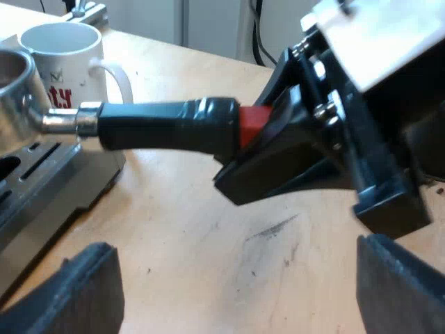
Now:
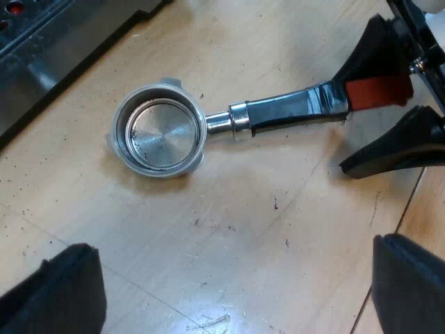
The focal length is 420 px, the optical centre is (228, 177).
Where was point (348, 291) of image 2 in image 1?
out of view
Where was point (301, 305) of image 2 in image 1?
out of view
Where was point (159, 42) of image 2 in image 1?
[101, 230]
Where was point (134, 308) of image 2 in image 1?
out of view
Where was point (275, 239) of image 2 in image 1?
out of view
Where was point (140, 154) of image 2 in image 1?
out of view
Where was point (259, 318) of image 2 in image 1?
out of view
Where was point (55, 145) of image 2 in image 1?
out of view
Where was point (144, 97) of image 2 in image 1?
hidden
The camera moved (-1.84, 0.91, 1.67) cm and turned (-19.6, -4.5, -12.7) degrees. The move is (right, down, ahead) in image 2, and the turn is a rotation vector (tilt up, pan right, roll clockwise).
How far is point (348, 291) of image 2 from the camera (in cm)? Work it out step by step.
Same point in image 1: out of view, so can't triangulate
Depth by eye: about 28.0 cm
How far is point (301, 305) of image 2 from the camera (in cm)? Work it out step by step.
Same point in image 1: out of view, so can't triangulate
Depth by eye: about 27.1 cm
